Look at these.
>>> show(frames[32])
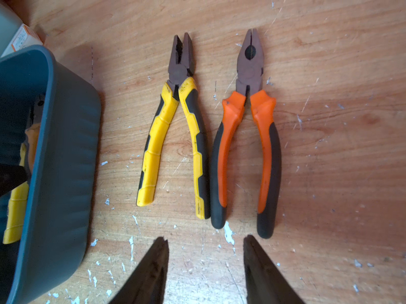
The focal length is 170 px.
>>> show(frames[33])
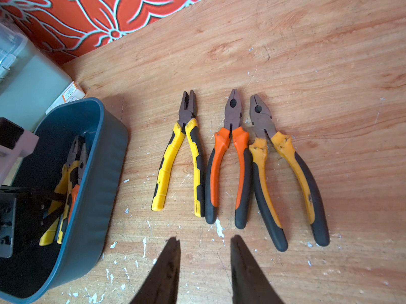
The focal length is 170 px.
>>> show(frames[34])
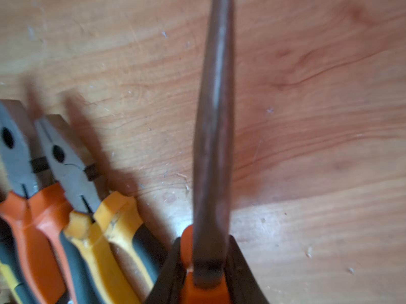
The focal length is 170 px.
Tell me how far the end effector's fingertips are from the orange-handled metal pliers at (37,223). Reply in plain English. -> approx 114 millimeters
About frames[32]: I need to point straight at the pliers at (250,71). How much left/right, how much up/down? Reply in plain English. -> The offset is 38 millimeters to the right and 78 millimeters up.
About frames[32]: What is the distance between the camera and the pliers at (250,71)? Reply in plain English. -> Approximately 147 millimeters.
